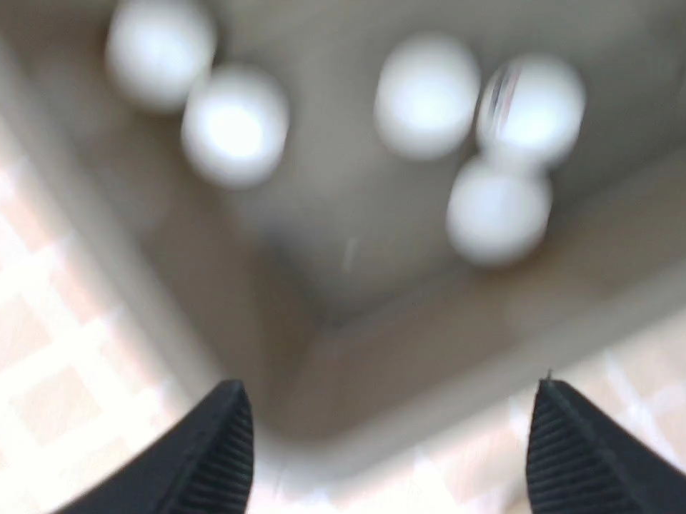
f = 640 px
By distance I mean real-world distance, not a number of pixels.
line length the point at <61, 407> to the point at <421, 35>	224 mm.
viewer distance to the point at <421, 35>	275 mm.
camera range to the point at <106, 33>	243 mm.
the point at <8, 280> rearward offset from the point at <259, 419>	93 mm.
the point at <184, 248> to the point at <656, 263> straight line	145 mm.
the point at <106, 33> / the point at <259, 419> distance	152 mm.
the point at <184, 248> depth	206 mm.
